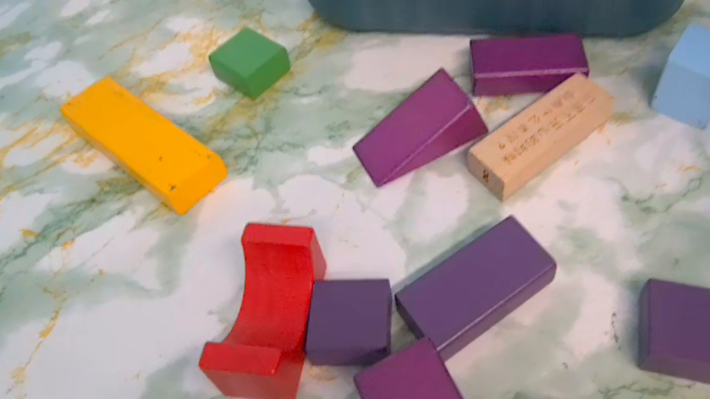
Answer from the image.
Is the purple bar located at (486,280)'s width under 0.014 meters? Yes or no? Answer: No.
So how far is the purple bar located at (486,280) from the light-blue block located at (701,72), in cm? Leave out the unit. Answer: 14.0
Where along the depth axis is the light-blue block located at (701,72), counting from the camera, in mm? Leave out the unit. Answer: 265
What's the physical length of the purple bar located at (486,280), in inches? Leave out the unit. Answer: 2.4
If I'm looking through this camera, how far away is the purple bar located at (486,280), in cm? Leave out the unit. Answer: 22.8
